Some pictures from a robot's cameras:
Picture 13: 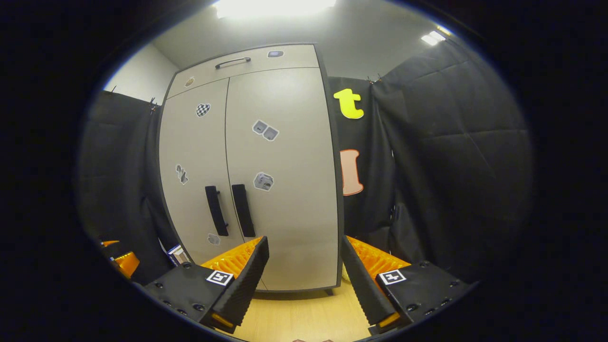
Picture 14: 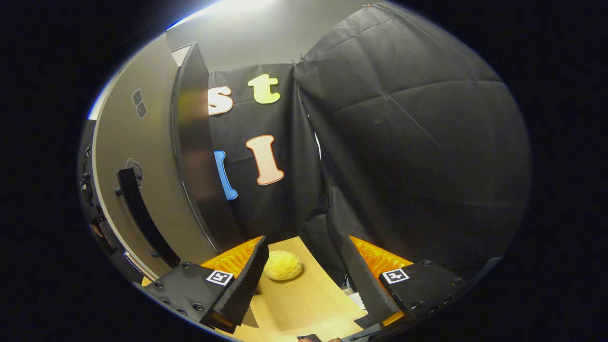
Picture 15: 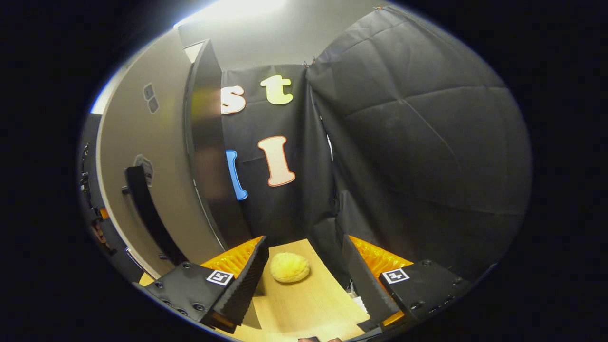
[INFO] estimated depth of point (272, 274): 50 cm
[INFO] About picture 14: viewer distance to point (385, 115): 42 cm
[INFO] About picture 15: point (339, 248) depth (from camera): 91 cm
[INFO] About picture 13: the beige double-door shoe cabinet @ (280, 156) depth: 32 cm
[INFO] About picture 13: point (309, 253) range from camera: 35 cm
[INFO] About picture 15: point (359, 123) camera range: 59 cm
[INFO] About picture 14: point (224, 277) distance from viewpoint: 6 cm
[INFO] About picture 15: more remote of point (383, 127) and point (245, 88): point (245, 88)
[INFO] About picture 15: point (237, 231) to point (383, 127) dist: 66 cm
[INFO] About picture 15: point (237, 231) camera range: 47 cm
